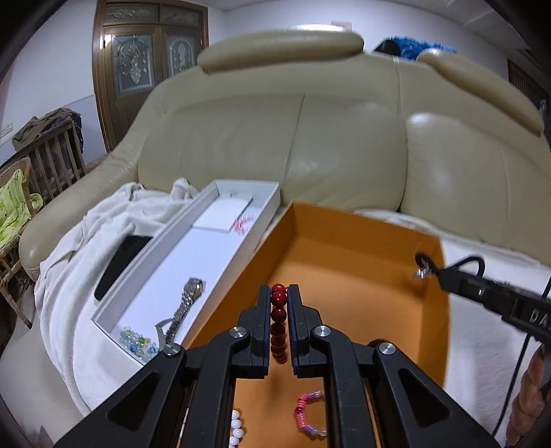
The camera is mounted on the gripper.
Question: What's the distance from my viewpoint to the spot at pixel (x=416, y=106)?
Answer: It's roughly 14.4 inches from the lens.

Question: How far apart are the spot at pixel (x=314, y=173) and the spot at pixel (x=117, y=213) in real space, point to point?
Answer: About 18.6 inches apart.

Question: I need to know: is the spot at pixel (x=276, y=293) nearer the camera than the spot at pixel (x=314, y=173) is? (Y/N)
Answer: Y

Question: Could you figure out which of the spot at pixel (x=279, y=99) and the spot at pixel (x=321, y=307) is farther away?
Answer: I think the spot at pixel (x=279, y=99).

